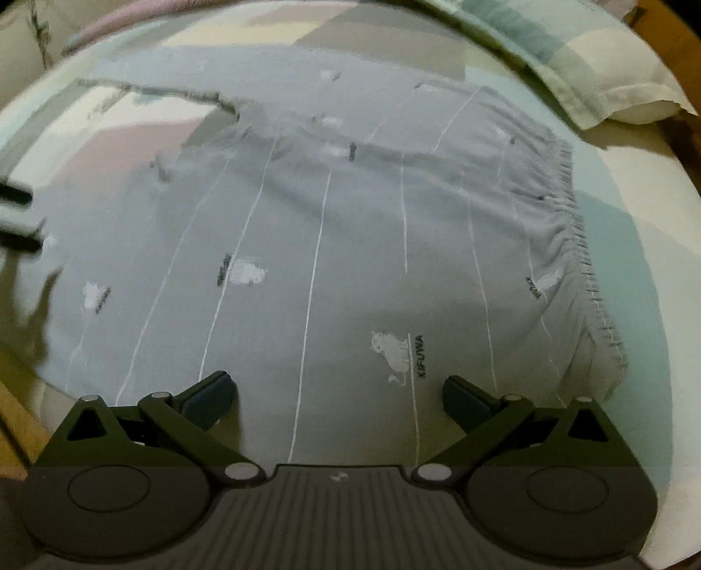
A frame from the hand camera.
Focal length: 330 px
I want the depth gap: how far behind point (302,308) is point (146,186)?

It's 0.041m deeper.

Where along the depth axis is point (474,270), counting from the camera?

Estimated at 0.166m.

Find the depth of point (396,54).

0.320m or so.

Estimate the real-world distance between point (520,262) and point (474,270).

Best guess: 0.033m.

What's the camera's distance to point (520,262)?

About 0.169m from the camera.

Which of the two, point (258,251) or point (555,535), is further from the camera?

Point (258,251), I'd say.

